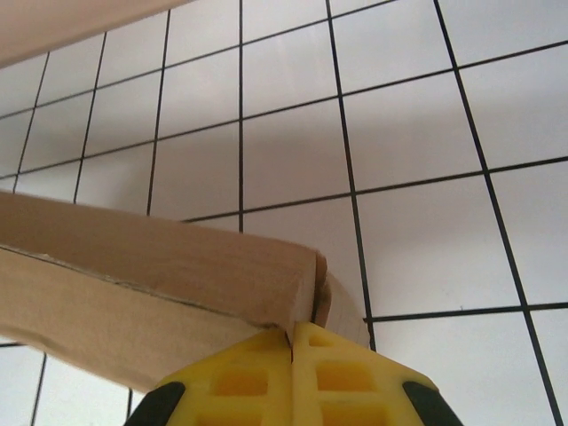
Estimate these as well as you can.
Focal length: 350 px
- What's the depth to the spot at pixel [304, 286]?
- 98 millimeters.
- What's the depth to the box at pixel [152, 267]?
- 102 millimeters.
- What's the depth to the spot at pixel [423, 180]?
- 275 millimeters.
- What's the depth to the spot at pixel [294, 145]?
- 321 millimeters.
- What's the depth to the spot at pixel [138, 85]?
- 416 millimeters.
- What's the depth to the spot at pixel [153, 137]?
- 379 millimeters.
- Report the depth value at the spot at pixel [335, 184].
- 296 millimeters from the camera.
- Find the depth of the spot at pixel [500, 106].
- About 276 millimeters.
